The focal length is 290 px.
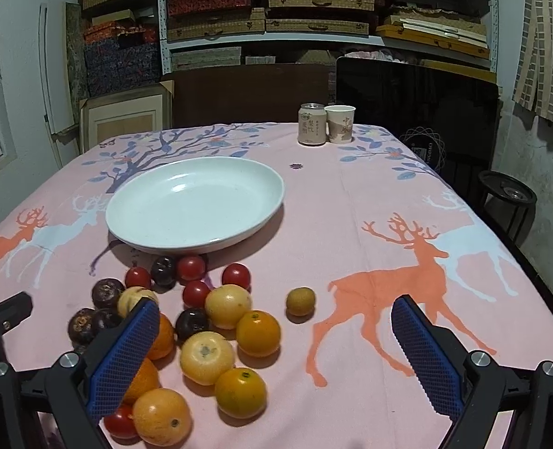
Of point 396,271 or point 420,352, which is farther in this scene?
point 396,271

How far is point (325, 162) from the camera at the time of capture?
559 mm

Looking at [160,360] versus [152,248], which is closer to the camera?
[160,360]

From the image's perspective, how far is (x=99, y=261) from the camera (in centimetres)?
31.8

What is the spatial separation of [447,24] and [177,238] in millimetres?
1738

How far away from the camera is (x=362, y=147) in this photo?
0.628 meters

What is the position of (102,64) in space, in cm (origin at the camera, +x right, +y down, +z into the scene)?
(-110.2, -99.9, 136.4)

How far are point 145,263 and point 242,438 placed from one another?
23.1 centimetres

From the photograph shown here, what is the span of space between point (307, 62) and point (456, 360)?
159.4 cm

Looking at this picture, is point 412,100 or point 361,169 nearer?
point 361,169

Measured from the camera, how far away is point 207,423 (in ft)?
0.555

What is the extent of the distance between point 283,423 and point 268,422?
0.010 m

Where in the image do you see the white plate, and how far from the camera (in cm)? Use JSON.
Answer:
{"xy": [135, 227], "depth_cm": 36.8}

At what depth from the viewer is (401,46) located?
4.000 feet

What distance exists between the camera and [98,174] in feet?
1.784

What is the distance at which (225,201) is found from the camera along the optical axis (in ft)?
1.389

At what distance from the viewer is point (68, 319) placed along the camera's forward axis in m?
0.237

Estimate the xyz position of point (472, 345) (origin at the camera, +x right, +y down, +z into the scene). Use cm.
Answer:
(18.0, 11.3, 20.3)
